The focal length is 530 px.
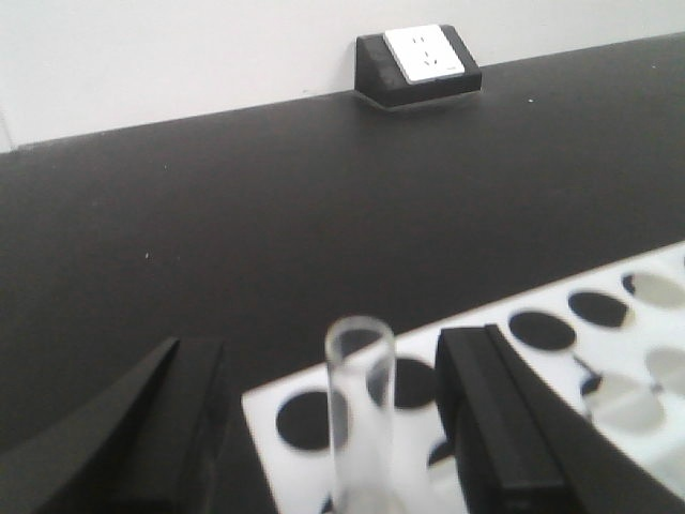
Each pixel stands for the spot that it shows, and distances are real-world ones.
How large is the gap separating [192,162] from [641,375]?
0.45m

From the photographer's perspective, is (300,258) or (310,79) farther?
(310,79)

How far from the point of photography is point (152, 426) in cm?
8.7

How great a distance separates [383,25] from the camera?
27.66 inches

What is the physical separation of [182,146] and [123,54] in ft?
0.40

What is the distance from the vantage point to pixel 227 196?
1.575 ft

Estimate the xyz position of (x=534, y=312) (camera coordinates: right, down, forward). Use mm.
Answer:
(79, 30, 206)

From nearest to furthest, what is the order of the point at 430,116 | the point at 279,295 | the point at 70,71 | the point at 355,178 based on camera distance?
the point at 279,295
the point at 355,178
the point at 70,71
the point at 430,116

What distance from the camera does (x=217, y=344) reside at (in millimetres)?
111

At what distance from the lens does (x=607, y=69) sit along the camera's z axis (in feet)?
2.55

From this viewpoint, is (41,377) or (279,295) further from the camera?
(279,295)

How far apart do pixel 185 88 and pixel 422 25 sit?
33.2cm

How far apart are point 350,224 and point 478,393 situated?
0.35 m

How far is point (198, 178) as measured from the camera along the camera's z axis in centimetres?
51.0

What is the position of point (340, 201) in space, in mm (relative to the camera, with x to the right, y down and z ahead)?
(9, -29, 470)

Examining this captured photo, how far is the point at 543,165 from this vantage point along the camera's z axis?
521 mm

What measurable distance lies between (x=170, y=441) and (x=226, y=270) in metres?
0.31

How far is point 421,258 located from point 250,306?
0.433 ft

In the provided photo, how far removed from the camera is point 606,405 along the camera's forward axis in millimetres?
168

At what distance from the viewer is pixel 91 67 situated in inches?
22.72

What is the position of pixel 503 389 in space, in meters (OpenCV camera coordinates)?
(0.030, 0.027, 0.093)

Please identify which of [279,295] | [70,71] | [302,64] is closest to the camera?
[279,295]

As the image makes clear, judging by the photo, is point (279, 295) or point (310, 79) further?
point (310, 79)
